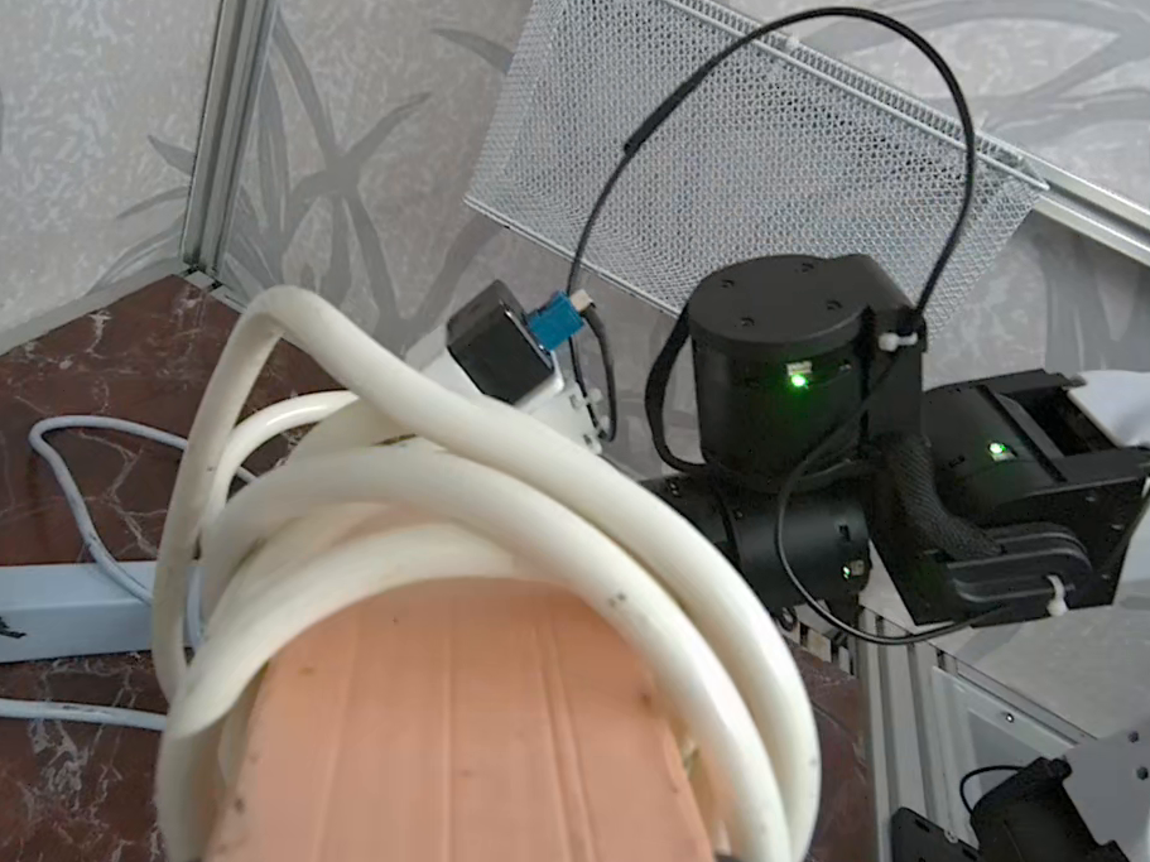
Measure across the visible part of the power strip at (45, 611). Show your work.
True span ~ 4.9 cm
Edge pixels: (43, 565), (49, 659)
Span in the image = sqrt((49 - 43)**2 + (659 - 565)**2) = 94 px
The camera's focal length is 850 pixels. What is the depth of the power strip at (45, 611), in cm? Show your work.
Distance from the camera = focal length * true span / span in the image = 850 * 4.9 / 94 = 44.3 cm
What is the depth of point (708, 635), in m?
0.10
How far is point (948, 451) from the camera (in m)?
0.32
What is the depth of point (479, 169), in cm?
64.8
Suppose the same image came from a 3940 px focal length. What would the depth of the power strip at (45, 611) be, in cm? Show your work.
Distance from the camera = focal length * true span / span in the image = 3940 * 4.9 / 94 = 205.4 cm
